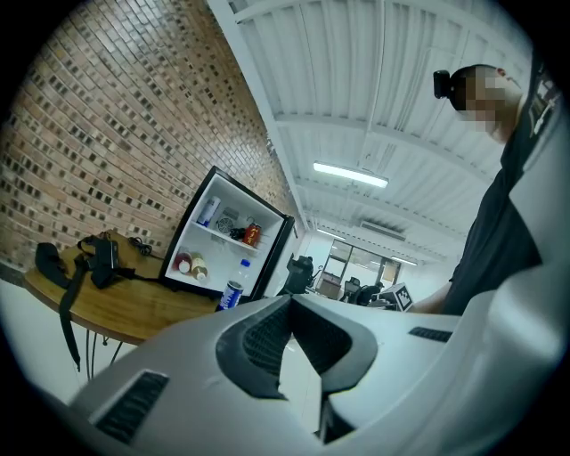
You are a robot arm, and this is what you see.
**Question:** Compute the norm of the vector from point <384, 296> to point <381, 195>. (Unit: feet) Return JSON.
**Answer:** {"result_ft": 10.8}

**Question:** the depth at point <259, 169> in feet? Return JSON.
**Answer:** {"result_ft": 6.7}

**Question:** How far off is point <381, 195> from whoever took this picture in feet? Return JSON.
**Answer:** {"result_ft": 9.1}

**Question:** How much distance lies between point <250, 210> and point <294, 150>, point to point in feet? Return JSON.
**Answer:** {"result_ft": 8.1}

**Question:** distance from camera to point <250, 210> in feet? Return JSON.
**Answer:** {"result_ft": 2.7}

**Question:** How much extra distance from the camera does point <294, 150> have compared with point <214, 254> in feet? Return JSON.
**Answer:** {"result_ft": 6.6}

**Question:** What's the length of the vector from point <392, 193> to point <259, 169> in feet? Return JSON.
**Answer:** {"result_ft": 9.3}

